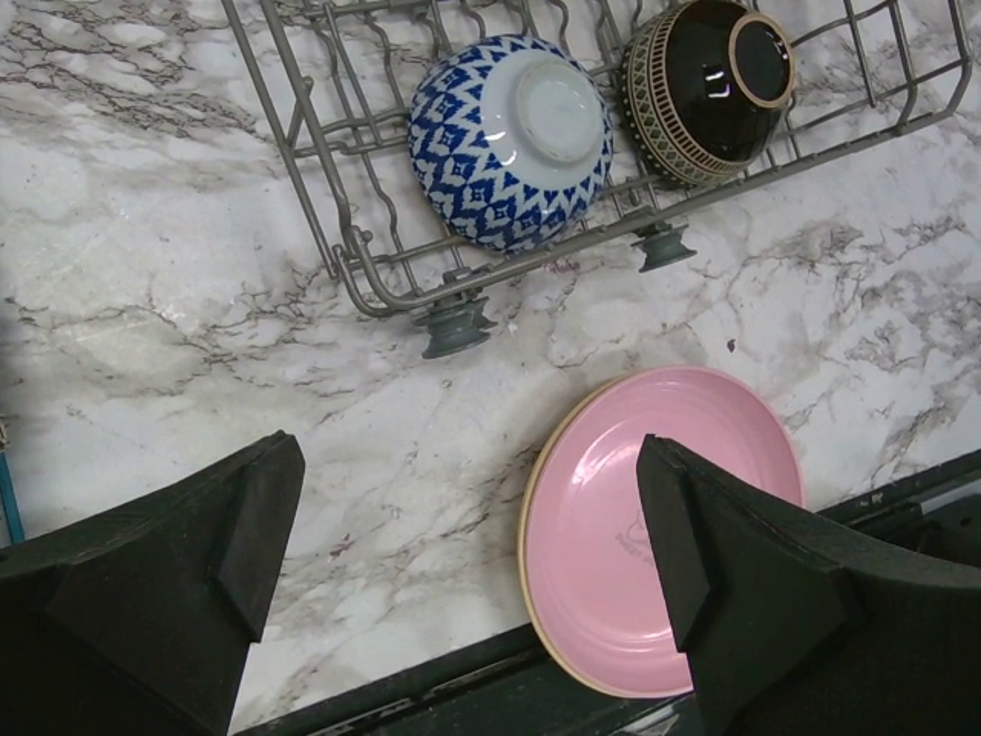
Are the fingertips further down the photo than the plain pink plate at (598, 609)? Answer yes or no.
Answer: No.
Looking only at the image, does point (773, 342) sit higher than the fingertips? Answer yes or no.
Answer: Yes.
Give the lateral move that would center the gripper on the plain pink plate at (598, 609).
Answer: 69 millimetres right.
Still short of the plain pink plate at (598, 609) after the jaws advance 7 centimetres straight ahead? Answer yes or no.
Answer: No.
